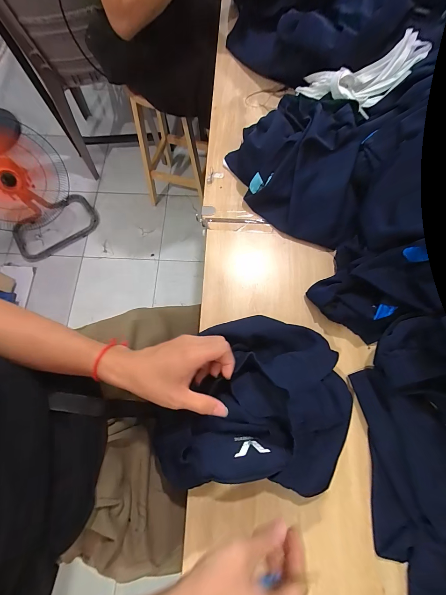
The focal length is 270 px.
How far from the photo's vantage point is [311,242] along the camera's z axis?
529mm

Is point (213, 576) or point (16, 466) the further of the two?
point (16, 466)

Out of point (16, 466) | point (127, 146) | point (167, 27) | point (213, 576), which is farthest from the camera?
point (127, 146)

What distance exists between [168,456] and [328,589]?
0.283 m

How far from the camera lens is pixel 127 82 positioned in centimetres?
87.4

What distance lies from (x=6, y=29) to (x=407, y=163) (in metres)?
1.546

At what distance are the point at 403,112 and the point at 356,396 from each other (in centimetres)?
50.5

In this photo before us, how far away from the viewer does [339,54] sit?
21.50 inches

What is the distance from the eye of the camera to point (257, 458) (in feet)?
1.171

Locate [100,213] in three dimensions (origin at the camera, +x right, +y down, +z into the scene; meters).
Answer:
(-0.720, -0.497, 1.580)

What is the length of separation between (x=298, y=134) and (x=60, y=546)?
28.85 inches

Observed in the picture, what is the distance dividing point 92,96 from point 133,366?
265.1 centimetres

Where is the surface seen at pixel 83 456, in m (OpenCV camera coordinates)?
(-0.180, 0.205, 0.347)

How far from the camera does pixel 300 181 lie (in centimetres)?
50.8

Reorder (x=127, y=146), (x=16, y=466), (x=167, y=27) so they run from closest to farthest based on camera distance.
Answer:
(x=16, y=466)
(x=167, y=27)
(x=127, y=146)

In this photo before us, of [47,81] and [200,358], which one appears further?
[47,81]

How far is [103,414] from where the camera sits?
376mm

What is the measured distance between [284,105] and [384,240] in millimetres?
348

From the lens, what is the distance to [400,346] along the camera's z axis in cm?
40.5

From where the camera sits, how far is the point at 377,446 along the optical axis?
1.357ft

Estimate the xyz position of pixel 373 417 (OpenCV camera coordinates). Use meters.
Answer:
(0.240, 0.191, 0.427)

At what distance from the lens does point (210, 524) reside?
0.383 m
